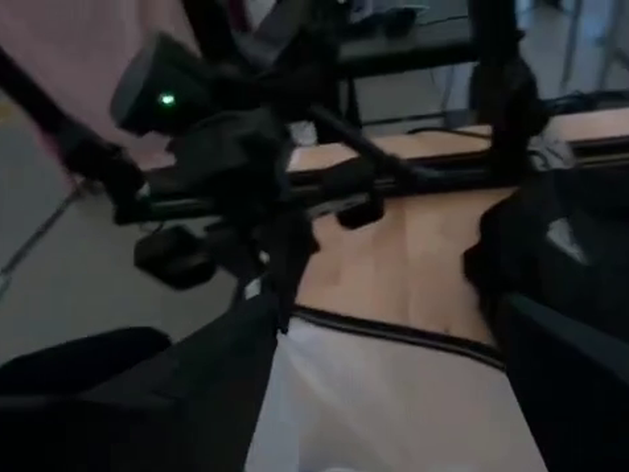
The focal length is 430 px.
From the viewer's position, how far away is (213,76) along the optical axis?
0.319 metres

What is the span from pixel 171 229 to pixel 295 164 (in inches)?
17.42

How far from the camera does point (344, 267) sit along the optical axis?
55.2 centimetres

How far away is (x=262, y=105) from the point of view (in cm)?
33.8

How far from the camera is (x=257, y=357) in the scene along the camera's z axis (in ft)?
0.277

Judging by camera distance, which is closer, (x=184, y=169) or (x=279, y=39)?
(x=184, y=169)

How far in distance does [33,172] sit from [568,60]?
3.520 meters

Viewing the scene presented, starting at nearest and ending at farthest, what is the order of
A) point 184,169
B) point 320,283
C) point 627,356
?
point 627,356 → point 184,169 → point 320,283

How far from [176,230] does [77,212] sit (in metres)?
2.395

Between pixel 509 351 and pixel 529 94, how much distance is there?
0.496m

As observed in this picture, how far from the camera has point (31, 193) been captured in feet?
8.290

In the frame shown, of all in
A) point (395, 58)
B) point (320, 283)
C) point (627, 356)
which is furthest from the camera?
point (395, 58)

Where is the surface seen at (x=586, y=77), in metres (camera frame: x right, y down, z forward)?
(1.708, -0.999, 2.576)

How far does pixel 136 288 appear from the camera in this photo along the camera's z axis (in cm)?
184.1

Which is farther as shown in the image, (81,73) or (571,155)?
(81,73)

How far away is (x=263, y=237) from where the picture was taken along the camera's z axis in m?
0.309

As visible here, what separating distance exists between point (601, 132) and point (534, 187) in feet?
1.041

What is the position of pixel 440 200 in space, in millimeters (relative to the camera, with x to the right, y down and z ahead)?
(183, -52, 611)

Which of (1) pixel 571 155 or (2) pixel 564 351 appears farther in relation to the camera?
(1) pixel 571 155

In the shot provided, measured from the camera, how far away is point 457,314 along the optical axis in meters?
0.460

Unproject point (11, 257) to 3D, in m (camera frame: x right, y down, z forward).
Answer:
(-1.415, 0.099, 2.096)

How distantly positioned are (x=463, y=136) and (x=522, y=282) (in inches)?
15.34

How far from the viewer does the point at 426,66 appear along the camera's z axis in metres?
0.842
